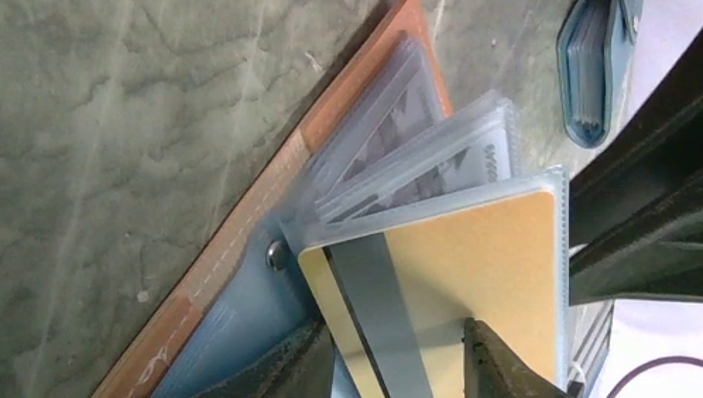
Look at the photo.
> Guess how far the surface at (503, 359) is from the lens.
Options: 184 mm | 106 mm | 318 mm | 61 mm
106 mm
> What's the camera depth reading for the surface at (645, 338)?
Options: 2632 mm | 323 mm | 651 mm | 1309 mm
651 mm
> i need the depth for the surface at (151, 182)
Options: 225 mm | 52 mm | 108 mm
108 mm
> What's the range from the camera to the surface at (41, 234)?
Options: 136 mm | 92 mm | 63 mm | 200 mm
92 mm
> From this vantage point, how far off is the surface at (483, 196)?
Options: 83 mm | 124 mm
124 mm
> How far does the surface at (83, 288) lie from the point of view of this shot?
Options: 68 mm | 99 mm | 47 mm | 32 mm
99 mm
